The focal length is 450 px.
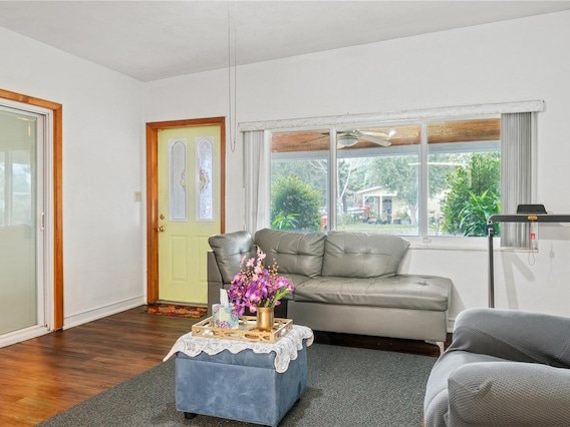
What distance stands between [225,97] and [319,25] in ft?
4.98

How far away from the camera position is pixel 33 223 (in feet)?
13.5

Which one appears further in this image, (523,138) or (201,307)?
(201,307)

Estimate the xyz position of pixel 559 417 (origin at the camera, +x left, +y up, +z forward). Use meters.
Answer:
(-0.78, -0.58, 1.26)

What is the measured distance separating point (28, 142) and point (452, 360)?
3.94 metres

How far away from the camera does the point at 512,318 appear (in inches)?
80.0

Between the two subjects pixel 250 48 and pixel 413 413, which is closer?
pixel 413 413

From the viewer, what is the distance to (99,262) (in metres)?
4.74

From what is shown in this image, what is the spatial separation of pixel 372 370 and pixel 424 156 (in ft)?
6.78

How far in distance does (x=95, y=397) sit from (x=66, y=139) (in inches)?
106

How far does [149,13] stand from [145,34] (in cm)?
46

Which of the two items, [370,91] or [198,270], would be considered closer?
[370,91]

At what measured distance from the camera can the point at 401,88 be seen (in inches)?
164

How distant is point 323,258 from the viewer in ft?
13.8

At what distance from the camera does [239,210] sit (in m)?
4.88

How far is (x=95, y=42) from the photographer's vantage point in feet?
13.5

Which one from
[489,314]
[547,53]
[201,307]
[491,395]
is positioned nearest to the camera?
[491,395]

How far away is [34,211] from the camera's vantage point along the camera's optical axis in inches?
163

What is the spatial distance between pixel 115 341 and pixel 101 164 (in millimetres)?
1942

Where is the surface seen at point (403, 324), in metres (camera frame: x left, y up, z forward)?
(-0.90, -0.84, 3.38)

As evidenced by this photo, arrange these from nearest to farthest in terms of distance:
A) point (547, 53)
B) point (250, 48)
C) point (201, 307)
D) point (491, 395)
point (491, 395), point (547, 53), point (250, 48), point (201, 307)

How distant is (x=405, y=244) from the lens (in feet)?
13.3

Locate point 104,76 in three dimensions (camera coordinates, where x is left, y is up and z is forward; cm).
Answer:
(194, 148, 482)
